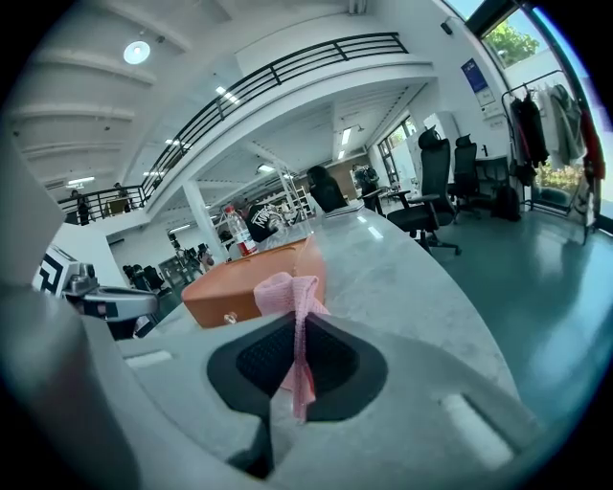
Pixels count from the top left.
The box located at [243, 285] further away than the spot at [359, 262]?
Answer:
no
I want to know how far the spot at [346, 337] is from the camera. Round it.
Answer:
7 cm
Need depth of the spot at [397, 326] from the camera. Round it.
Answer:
12 cm
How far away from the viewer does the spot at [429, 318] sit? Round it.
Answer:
11 cm
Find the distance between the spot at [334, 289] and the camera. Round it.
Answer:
22 cm
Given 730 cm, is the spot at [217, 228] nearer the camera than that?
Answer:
yes
